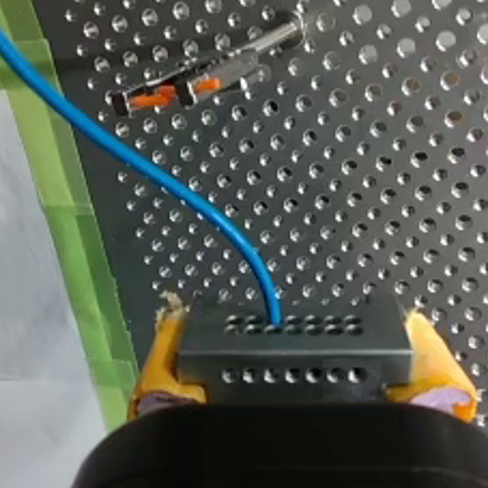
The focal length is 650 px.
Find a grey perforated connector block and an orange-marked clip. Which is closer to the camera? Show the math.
Grey perforated connector block: pixel (293, 336), depth ≈ 11.6 cm
Orange-marked clip: pixel (201, 78), depth ≈ 20.9 cm
Compare the depths: 11.6 < 20.9
Answer: grey perforated connector block
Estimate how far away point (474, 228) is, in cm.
37.0
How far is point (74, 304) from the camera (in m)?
0.481
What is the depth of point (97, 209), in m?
0.438
